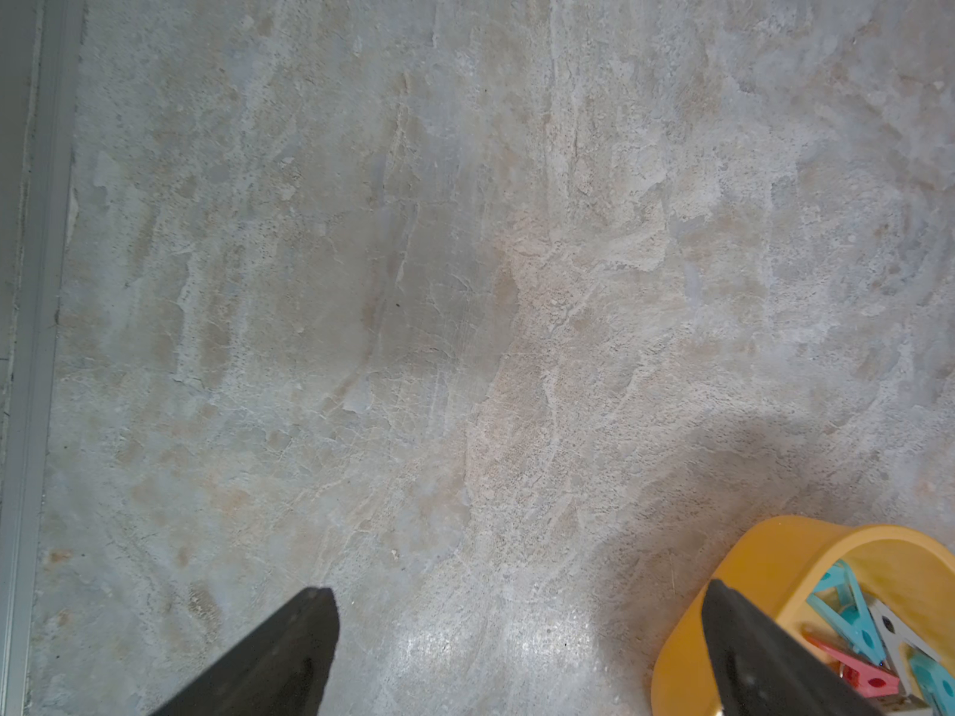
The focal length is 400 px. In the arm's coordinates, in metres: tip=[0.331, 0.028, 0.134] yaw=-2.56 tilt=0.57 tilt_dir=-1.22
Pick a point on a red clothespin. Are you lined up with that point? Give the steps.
Red clothespin: at (873, 682)
Where the gripper would land: (491, 493)
Offset right in the picture ≈ 0.216 m
Offset up in the picture ≈ -0.103 m
Picture right, in the arm's axes = (cos(yaw), sin(yaw)) = (cos(-2.56), sin(-2.56)) = (-0.836, -0.549)
Picture up, in the arm's axes = (-sin(yaw), cos(yaw)) = (0.549, -0.836)
Move = offset right × picture right + offset up × picture up = 0.216 × (-0.836, -0.549) + (-0.103) × (0.549, -0.836) = (-0.237, -0.032) m
Target = tip + move = (0.331, 0.028) + (-0.237, -0.032) = (0.094, -0.004) m
Length of the move = √((-0.237)² + (-0.032)²) = 0.239 m
Lined up (within 0.02 m)? 0.239 ≥ 0.02, so no
